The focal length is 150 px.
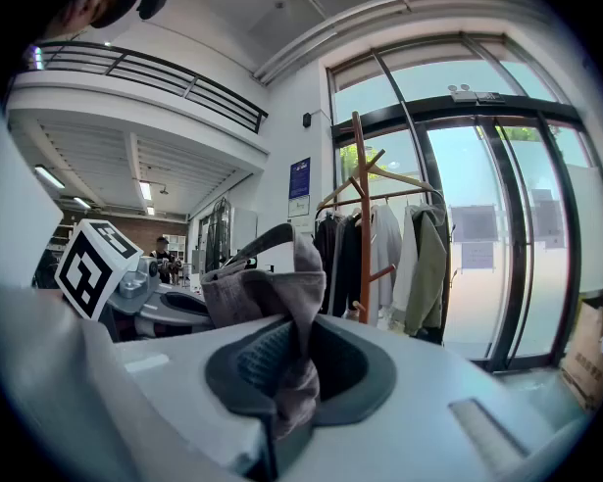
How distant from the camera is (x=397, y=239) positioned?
0.910m

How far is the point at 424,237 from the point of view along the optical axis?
59.9 centimetres

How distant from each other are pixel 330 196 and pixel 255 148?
6.477 ft

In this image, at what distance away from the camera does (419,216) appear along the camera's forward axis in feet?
2.123

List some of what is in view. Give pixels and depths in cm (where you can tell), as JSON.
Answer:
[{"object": "grey tote bag", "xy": [270, 295]}, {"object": "glass doors", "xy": [490, 235]}, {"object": "coat rack", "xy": [362, 212], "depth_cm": 46.2}]

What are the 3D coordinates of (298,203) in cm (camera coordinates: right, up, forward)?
(-3.1, 38.8, 149.2)

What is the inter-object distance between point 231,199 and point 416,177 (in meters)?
2.884

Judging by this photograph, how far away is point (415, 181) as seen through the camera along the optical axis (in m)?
0.381

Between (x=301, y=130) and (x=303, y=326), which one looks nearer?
(x=303, y=326)

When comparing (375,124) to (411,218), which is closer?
(411,218)

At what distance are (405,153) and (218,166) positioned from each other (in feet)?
9.446

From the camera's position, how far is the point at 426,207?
62.8 centimetres

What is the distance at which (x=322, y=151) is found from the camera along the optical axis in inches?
53.64

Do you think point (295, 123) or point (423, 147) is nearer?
point (423, 147)

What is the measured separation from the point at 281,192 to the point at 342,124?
43.14 inches

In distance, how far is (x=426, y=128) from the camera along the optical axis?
927mm

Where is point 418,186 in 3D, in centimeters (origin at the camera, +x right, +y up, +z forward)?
(36.6, 17.3, 37.7)

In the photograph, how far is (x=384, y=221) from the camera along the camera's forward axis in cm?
82.5
